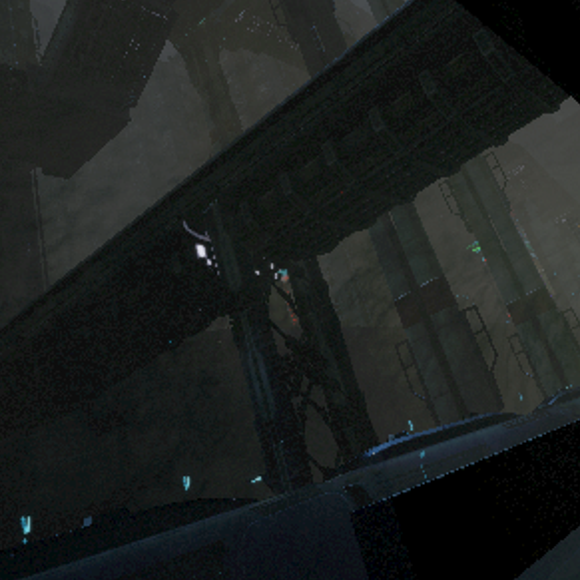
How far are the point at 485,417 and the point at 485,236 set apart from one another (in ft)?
69.3

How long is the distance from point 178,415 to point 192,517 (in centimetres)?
2230

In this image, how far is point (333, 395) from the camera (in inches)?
668

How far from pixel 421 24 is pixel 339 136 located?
2.99 meters

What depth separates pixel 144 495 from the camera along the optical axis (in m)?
27.2

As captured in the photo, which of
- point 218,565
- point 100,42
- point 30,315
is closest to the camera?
point 30,315

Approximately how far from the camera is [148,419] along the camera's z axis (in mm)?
28368

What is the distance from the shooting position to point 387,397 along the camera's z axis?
4113 centimetres

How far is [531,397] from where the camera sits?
56.7 meters

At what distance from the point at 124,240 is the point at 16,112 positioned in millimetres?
19398

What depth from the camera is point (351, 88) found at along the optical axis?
1295 cm

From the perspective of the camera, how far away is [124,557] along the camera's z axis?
25.6 meters

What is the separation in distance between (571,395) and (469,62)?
10.0 metres

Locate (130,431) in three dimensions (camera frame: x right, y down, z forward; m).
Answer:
(-6.14, 5.27, 27.58)

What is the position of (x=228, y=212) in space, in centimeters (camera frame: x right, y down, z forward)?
(-151, -199, 1607)

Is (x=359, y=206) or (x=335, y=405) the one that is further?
(x=335, y=405)

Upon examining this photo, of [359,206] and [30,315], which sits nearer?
[359,206]

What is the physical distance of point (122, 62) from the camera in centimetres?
3113

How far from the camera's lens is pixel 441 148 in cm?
1296

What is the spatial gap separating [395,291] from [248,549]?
1565 cm

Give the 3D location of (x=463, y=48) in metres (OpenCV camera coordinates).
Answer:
(3.40, -4.70, 11.63)

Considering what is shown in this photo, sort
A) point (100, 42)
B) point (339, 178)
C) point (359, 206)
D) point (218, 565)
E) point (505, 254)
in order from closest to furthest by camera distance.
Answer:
point (339, 178)
point (359, 206)
point (218, 565)
point (100, 42)
point (505, 254)
